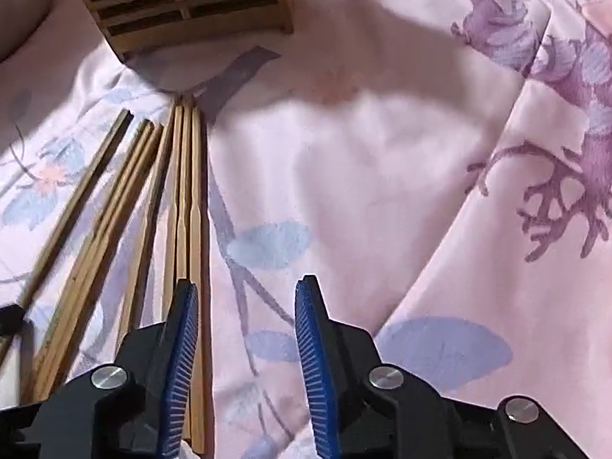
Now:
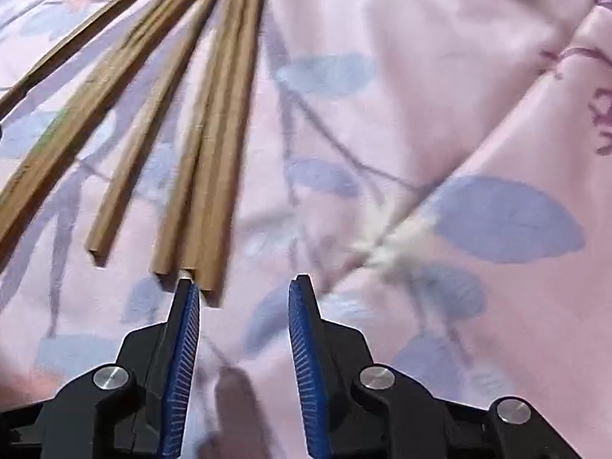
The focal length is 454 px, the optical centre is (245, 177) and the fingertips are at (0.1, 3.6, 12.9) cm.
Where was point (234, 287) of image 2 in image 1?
[221, 447]
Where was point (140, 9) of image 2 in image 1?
[101, 193]
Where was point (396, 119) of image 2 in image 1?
[332, 281]
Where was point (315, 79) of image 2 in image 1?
[259, 251]
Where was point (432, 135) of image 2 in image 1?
[365, 291]
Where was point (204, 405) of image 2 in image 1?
out of view
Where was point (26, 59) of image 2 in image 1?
[15, 253]
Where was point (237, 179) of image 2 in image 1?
[208, 355]
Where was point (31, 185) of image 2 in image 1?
[50, 377]
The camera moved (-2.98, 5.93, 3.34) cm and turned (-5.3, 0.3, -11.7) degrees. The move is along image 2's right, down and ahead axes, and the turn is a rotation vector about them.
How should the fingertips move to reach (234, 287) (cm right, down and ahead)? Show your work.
Match in image 1: (221, 447)
Lens distortion: too large to triangulate
Depth ≈ 14.8 cm
Right of the camera = (x − centre x) × depth / focal length = (234 − 245) × 14.8 / 454 = -0.4 cm
Down from the camera = (y − centre y) × depth / focal length = (287 − 177) × 14.8 / 454 = 3.6 cm
Offset = (right, down, depth) − fingertips = (-0.4, 3.6, 14.8) − (0.1, 3.6, 12.9) = (-0.5, 0.0, 1.9) cm
Would the fingertips close on that exact spot? no
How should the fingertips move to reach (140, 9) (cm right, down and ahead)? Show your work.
Match in image 1: (101, 193)
Lens distortion: too large to triangulate
Depth ≈ 23.7 cm
Right of the camera ≈ -5.8 cm
Down from the camera ≈ -9.4 cm
Offset = (right, down, depth) − fingertips = (-5.8, -9.4, 23.7) − (0.1, 3.6, 12.9) = (-5.9, -13.0, 10.8) cm
Would the fingertips close on that exact spot? no
